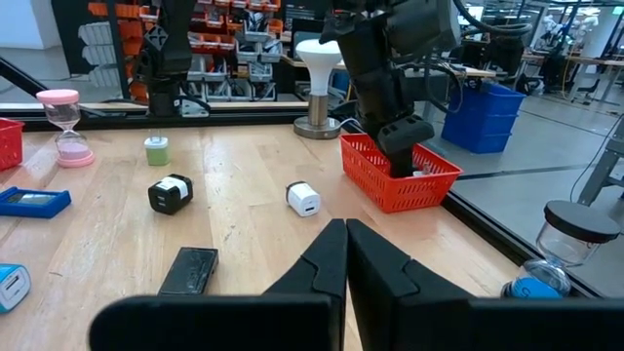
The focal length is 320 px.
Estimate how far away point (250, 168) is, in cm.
48.5
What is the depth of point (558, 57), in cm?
481.5
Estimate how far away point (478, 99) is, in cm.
281.9
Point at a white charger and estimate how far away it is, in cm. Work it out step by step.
Location: (302, 196)
Edge pixels: (289, 185), (316, 212)
Size in pixels = sqrt((316 - 289)**2 + (212 - 185)**2) = 38 px
Physical size ~ 4.6 cm
Depth = focal length * physical size / size in pixels = 320 * 4.6 / 38 = 38.7 cm
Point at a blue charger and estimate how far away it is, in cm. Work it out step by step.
Location: (14, 273)
Edge pixels: (15, 264), (15, 306)
Size in pixels = 306 - 264 = 42 px
Physical size ~ 3.2 cm
Depth = focal length * physical size / size in pixels = 320 * 3.2 / 42 = 24.4 cm
